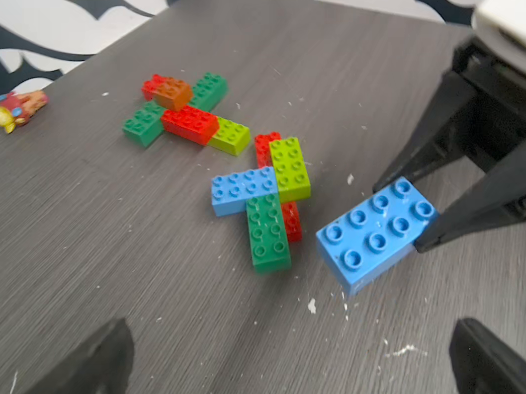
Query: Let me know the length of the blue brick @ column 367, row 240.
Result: Around 64 millimeters, longest side.
